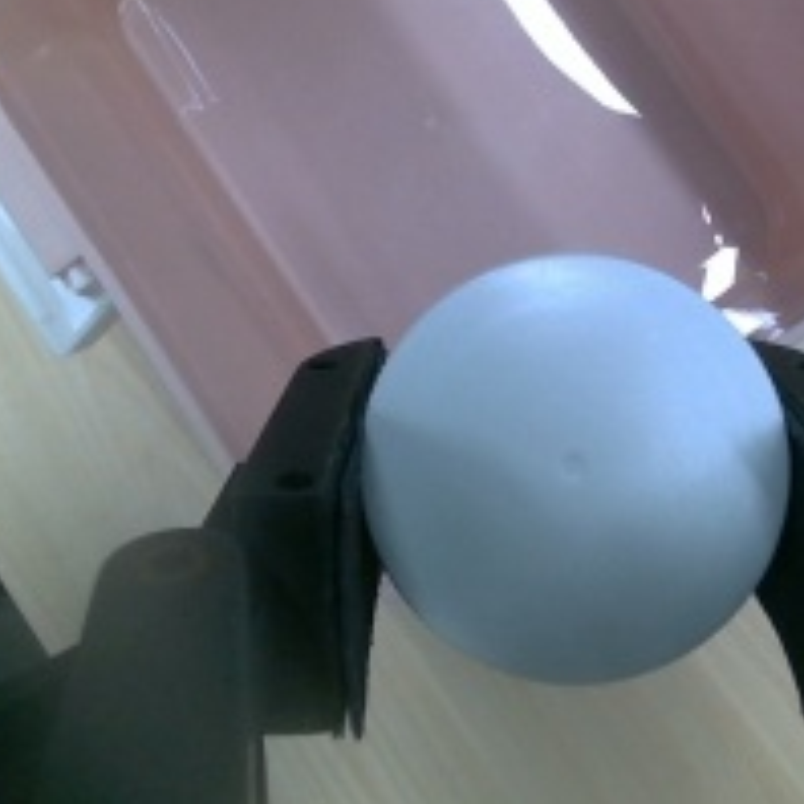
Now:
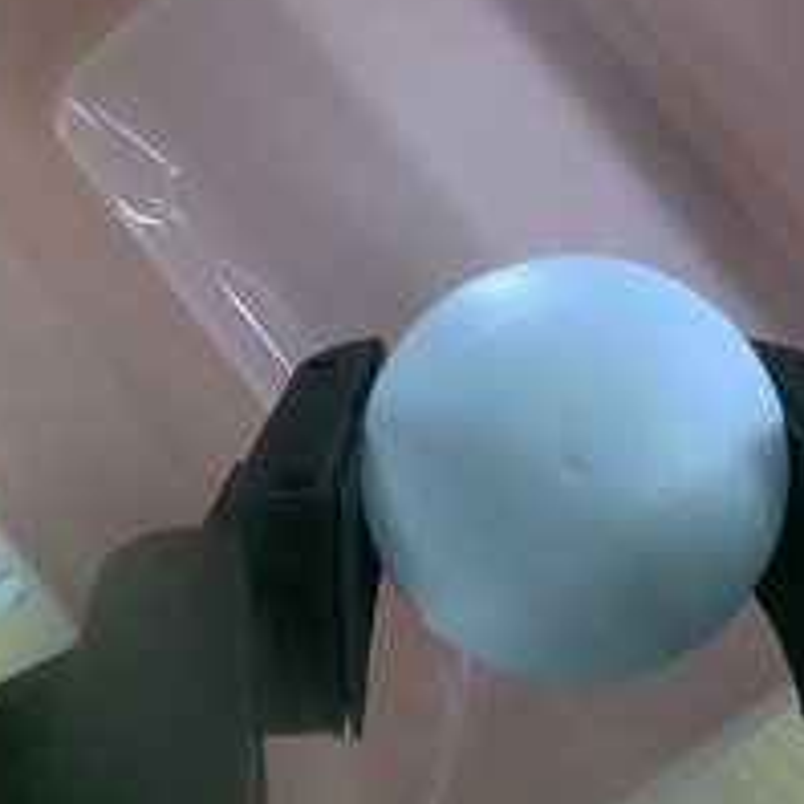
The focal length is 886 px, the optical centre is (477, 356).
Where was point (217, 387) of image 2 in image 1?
[253, 255]
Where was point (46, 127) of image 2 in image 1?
[113, 15]
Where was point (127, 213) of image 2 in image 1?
[174, 98]
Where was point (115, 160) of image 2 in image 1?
[168, 51]
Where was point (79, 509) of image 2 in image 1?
[145, 263]
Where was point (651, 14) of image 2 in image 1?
out of view
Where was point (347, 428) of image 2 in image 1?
on the gripper
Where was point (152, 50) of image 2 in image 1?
out of view
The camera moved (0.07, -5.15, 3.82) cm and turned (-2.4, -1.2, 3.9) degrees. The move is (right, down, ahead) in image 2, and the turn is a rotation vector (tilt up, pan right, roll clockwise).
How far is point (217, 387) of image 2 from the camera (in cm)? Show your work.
Match in image 1: (253, 255)
Lens distortion: small
Corrected for the turn = (253, 255) rotated by (2.4, 1.2, -3.9) degrees = (264, 233)
Shift in y = 233 - 387 = -154 px
Pixels from centre = 233 - 356 = -123 px
Depth = (focal length × move down - pixels from centre × move ahead) / shift = (886 × (-5.15) - (-123) × 3.82) / (-154) = (-4562.9 - (-469.86)) / (-154) = -4093.04 / (-154) = 26.6 cm
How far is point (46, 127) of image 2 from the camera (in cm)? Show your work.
Match in image 1: (113, 15)
Lens distortion: small
Corrected for the turn = (113, 15) rotated by (2.4, 1.2, -3.9) degrees = (105, 0)
Shift in y = 0 - 127 = -127 px
Pixels from centre = 0 - 356 = -356 px
Depth = (focal length × move down - pixels from centre × move ahead) / shift = (886 × (-5.15) - (-356) × 3.82) / (-127) = (-4562.9 - (-1359.92)) / (-127) = -3202.98 / (-127) = 25.2 cm
